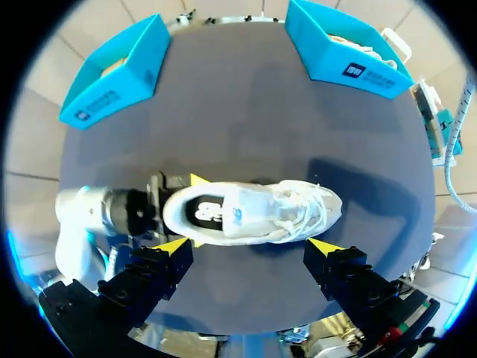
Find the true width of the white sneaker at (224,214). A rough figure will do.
8 cm

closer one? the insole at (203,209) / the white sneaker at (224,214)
the white sneaker

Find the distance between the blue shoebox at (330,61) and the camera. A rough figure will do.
24 cm

